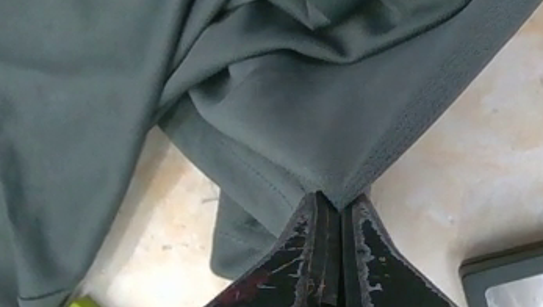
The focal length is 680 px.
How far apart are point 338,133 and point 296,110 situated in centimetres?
1.6

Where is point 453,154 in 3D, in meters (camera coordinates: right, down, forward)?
(0.067, 0.000, 0.245)

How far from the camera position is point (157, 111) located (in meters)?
0.243

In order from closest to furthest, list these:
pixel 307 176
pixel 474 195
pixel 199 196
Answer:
pixel 307 176 < pixel 474 195 < pixel 199 196

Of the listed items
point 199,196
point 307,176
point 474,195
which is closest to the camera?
point 307,176

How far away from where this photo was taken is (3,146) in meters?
0.255

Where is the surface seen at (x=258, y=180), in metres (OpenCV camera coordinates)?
(-0.003, 0.008, 0.219)

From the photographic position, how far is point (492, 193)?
24.2cm

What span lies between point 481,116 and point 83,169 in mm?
145

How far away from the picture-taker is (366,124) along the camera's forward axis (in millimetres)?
189

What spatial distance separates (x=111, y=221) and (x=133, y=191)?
0.069 feet

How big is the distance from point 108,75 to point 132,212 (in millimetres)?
63

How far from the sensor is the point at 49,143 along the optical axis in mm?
252

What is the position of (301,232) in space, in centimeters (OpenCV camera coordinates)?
(0.5, 1.3, 11.5)

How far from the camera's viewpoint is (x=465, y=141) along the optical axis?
0.799 ft

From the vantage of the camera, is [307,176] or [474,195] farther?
[474,195]

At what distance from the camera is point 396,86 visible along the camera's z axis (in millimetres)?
191

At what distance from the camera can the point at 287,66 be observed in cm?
21.1

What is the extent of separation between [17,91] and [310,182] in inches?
4.68

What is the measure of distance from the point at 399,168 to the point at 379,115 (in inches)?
2.62

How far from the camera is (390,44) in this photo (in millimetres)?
200

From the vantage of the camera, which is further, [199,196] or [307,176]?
[199,196]
